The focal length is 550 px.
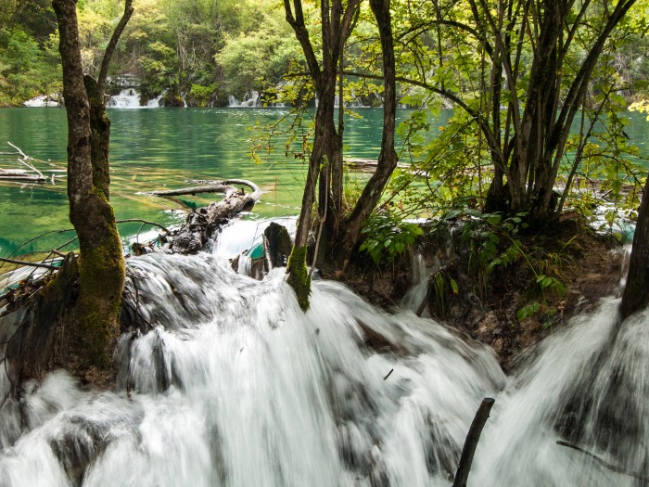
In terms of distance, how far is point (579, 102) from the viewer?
12.5ft

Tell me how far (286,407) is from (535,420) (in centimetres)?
147

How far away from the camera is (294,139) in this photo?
4.42 meters

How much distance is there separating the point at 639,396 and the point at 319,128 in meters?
2.49

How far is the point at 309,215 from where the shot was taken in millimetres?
3787

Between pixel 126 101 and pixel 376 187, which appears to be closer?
pixel 376 187

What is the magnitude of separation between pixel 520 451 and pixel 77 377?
252 cm

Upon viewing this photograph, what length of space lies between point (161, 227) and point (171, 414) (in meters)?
2.60

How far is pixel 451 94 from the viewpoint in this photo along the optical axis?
13.9ft

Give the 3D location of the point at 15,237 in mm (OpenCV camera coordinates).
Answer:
(-3844, -85, 6793)

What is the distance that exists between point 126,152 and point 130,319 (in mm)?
12601

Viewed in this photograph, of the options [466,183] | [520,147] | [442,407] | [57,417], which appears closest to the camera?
[57,417]

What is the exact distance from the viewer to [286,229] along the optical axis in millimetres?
5627

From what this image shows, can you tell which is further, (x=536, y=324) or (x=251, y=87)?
(x=251, y=87)

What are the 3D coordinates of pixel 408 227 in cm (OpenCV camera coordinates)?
(64, -12, 415)

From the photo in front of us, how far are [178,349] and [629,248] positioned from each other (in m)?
3.20

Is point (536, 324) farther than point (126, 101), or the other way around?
point (126, 101)

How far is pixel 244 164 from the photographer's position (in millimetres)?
12677

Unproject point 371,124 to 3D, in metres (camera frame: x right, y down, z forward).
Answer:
(2.03, -5.16, 23.56)

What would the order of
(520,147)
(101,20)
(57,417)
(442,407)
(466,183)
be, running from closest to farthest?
(57,417) < (442,407) < (520,147) < (466,183) < (101,20)

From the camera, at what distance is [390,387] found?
345 centimetres

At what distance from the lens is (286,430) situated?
10.1 ft

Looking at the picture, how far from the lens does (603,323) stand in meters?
3.50
